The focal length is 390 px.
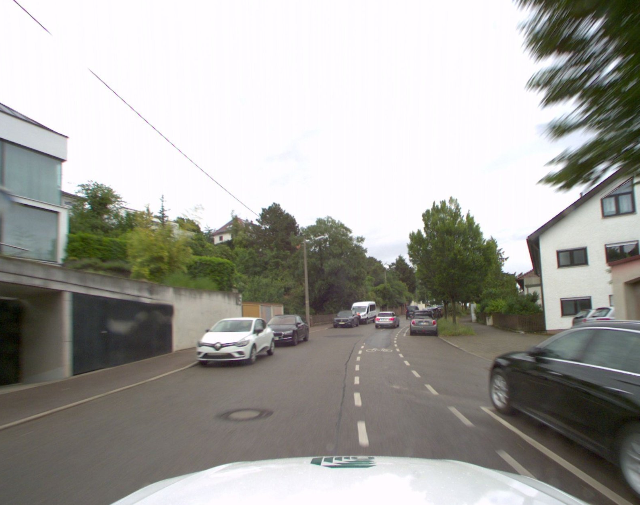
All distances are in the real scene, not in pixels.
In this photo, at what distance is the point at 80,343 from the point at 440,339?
17094mm

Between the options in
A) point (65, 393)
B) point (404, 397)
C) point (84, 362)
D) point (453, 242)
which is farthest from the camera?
point (453, 242)

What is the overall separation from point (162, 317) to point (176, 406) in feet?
30.5

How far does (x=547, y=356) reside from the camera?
179 inches

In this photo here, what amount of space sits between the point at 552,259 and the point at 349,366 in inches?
632

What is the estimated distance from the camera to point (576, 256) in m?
20.9

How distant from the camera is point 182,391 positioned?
817 centimetres

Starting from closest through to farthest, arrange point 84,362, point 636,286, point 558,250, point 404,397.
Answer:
point 404,397 → point 84,362 → point 636,286 → point 558,250

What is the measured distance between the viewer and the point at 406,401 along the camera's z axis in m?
6.50

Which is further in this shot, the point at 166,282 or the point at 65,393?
the point at 166,282

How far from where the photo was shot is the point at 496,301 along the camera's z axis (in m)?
31.7

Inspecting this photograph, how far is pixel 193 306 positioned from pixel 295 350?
501 cm

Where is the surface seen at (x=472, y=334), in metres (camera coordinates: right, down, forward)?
(9.25, 4.89, 22.70)

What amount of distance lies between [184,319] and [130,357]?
3948 millimetres

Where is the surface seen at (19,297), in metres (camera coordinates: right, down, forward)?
(-8.07, 1.24, 10.81)

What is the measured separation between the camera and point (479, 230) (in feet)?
86.7

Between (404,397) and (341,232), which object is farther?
(341,232)

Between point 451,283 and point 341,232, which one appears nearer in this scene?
point 451,283

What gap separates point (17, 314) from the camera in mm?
11468

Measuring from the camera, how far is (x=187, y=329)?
1708 centimetres

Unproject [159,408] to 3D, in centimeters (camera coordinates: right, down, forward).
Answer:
(-277, 266, 656)

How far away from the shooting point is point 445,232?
24.4 meters

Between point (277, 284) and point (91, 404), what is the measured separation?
155 ft
